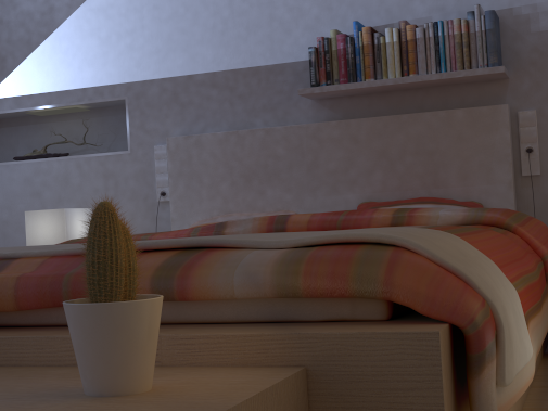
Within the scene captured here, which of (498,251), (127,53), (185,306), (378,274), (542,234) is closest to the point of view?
(378,274)

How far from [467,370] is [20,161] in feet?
13.3

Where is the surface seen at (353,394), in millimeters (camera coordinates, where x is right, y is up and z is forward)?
(120, -289, 1485)

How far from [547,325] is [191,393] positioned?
5.99ft

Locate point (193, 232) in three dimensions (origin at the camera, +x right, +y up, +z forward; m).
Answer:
(-0.31, -0.10, 3.65)

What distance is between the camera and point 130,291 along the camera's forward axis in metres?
1.38

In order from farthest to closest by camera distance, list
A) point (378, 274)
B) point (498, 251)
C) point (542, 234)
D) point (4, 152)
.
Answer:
1. point (4, 152)
2. point (542, 234)
3. point (498, 251)
4. point (378, 274)

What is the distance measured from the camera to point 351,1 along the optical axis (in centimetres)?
460

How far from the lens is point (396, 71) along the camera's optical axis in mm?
4327

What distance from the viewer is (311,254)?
166cm

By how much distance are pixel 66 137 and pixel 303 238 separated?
12.8ft

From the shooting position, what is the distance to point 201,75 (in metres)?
4.84

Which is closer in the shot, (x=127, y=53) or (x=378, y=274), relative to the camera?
(x=378, y=274)

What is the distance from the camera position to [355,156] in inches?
177

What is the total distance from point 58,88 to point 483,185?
229cm

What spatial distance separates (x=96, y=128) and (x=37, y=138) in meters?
0.39

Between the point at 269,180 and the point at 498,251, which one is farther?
the point at 269,180

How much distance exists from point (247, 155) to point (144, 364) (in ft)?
11.0

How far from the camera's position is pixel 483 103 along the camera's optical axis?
4.40 meters

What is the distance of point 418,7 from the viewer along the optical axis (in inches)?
177

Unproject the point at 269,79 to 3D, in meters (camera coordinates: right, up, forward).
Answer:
(-0.02, 0.62, 4.73)

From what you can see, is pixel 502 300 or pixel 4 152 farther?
pixel 4 152

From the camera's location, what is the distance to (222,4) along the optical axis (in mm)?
4803
